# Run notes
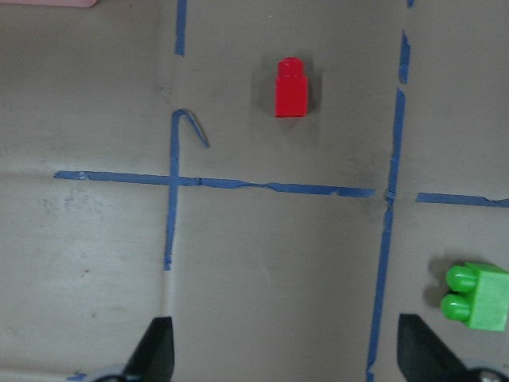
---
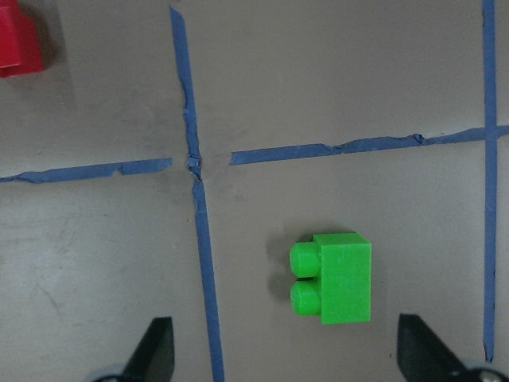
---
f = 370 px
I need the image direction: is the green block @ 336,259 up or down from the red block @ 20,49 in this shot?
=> down
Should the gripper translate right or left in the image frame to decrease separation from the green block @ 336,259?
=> right
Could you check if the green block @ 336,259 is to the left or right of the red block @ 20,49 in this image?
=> right
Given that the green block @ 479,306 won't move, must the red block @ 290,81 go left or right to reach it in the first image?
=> right
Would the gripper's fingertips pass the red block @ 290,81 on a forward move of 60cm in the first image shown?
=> yep
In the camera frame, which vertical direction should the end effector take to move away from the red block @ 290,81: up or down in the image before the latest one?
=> down
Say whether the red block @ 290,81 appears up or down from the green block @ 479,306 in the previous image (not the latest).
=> up
